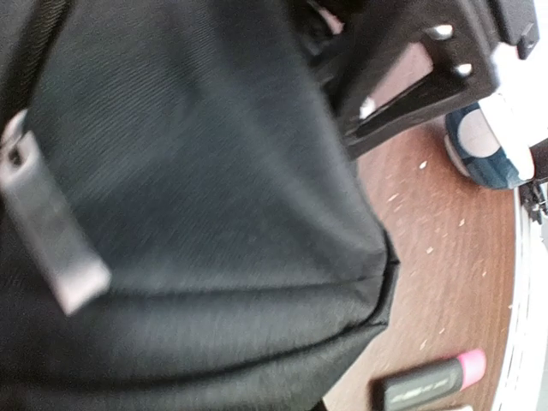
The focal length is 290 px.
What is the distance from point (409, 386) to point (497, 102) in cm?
28.5

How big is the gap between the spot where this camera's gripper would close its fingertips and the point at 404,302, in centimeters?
11.1

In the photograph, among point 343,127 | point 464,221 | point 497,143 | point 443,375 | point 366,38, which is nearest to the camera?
point 366,38

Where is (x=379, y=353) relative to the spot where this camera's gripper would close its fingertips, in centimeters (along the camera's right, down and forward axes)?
(5.8, 3.0, 5.9)

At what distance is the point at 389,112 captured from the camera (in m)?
0.10

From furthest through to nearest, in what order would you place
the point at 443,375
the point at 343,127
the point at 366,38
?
the point at 443,375, the point at 343,127, the point at 366,38

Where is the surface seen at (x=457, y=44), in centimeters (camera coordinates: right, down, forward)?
(5.6, -5.4, 7.0)

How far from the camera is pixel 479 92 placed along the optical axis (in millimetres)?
85

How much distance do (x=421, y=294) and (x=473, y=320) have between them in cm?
7.6

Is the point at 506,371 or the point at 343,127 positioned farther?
the point at 506,371

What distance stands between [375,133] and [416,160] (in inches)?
5.74

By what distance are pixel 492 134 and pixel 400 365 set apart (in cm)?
19.2

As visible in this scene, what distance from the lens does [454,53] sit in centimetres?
7.5

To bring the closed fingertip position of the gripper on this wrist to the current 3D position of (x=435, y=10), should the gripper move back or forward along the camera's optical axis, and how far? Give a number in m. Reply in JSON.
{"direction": "back", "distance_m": 0.038}

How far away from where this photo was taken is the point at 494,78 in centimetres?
7.7

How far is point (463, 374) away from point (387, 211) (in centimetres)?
13.2

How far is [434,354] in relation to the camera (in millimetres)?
168

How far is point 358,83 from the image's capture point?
7.9 cm

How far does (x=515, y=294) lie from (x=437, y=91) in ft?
0.92

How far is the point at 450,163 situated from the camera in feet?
0.82

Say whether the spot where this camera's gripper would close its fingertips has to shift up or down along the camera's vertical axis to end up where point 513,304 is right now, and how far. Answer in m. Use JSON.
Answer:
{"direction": "down", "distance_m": 0.044}

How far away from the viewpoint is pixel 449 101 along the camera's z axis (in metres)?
0.09

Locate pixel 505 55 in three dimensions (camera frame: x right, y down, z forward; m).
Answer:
(0.450, -0.319, 0.397)

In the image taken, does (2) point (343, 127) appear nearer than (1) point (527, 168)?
Yes

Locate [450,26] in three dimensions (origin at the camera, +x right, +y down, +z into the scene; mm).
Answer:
(48, -53, 60)

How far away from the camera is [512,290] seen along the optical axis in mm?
238

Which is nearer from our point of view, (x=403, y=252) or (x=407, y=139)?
(x=403, y=252)
